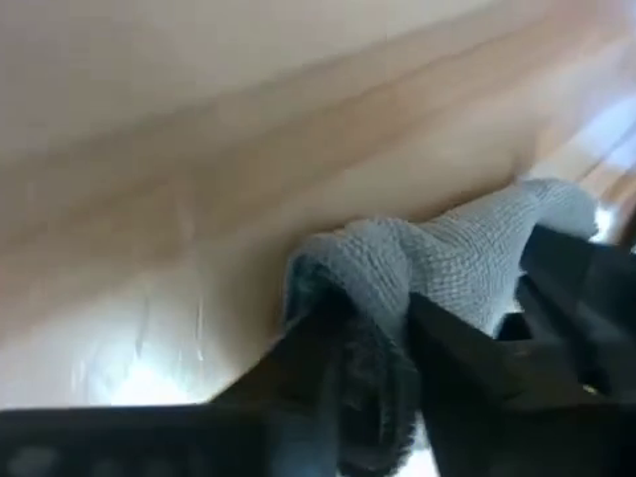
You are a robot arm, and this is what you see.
**Tell me: point x=628, y=317 or point x=598, y=449, which is nearer the camera?**
Point x=598, y=449.

**Farther one, point x=78, y=400 or point x=602, y=341?**
Point x=602, y=341.

**What depth would a depth sensor at the camera report for point x=583, y=369?**
7.0 inches.

**Identify whichever of point x=563, y=208 and point x=329, y=398 lies farther from the camera.**
Point x=563, y=208.

**Give me the direct distance from point x=598, y=449 to point x=583, y=369.**
6.6 inches.

